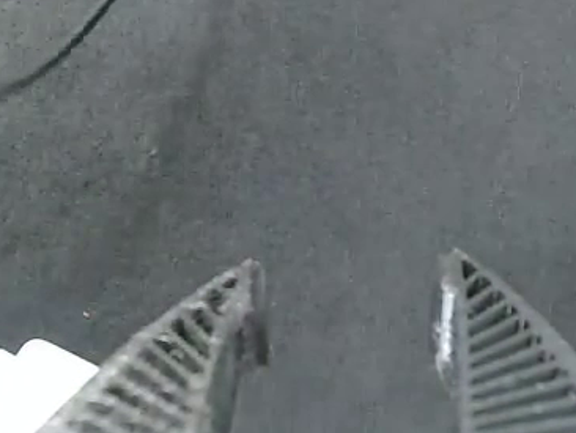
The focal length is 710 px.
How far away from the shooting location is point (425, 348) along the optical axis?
0.223 m

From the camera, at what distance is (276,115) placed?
9.47 inches

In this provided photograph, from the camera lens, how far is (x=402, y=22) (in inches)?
9.93

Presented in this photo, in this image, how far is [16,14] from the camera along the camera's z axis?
245 millimetres

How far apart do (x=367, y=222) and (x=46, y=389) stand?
107mm

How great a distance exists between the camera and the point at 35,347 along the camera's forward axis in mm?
205

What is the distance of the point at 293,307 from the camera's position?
224mm

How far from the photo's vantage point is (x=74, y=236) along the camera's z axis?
0.227m

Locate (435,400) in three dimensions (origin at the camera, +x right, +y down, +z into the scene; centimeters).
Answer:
(4.5, 5.6, 21.9)

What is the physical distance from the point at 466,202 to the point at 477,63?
52 millimetres

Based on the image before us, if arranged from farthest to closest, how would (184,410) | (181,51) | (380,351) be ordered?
(181,51)
(380,351)
(184,410)

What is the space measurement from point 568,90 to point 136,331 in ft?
0.551

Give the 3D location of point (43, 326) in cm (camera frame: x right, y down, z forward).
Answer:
(-7.3, 3.3, 22.0)

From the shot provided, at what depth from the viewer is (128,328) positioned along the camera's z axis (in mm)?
220

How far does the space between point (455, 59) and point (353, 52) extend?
0.120ft

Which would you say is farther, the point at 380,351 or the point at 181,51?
the point at 181,51

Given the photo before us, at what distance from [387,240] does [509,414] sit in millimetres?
139

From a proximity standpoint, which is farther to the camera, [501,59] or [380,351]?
[501,59]

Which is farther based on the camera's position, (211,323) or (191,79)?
(191,79)

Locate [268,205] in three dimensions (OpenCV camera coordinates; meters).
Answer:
(-0.006, -0.004, 0.232)

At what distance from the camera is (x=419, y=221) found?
234 mm

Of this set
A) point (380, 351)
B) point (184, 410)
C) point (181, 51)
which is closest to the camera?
point (184, 410)
